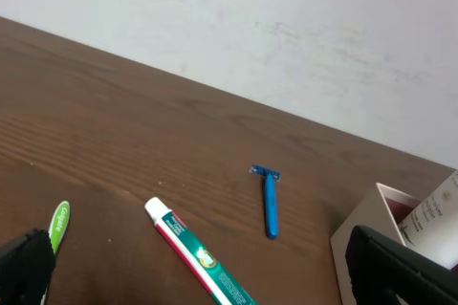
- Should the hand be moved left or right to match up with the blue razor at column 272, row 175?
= right
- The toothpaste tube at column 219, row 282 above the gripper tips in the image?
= no
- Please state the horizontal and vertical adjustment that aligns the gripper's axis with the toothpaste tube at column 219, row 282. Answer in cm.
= right 2.2, down 14.9
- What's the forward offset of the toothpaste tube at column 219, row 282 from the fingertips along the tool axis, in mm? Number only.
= 104
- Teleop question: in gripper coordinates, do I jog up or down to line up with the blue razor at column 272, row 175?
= down
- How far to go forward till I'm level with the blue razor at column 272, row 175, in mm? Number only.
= 268
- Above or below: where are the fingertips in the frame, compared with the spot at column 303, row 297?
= above
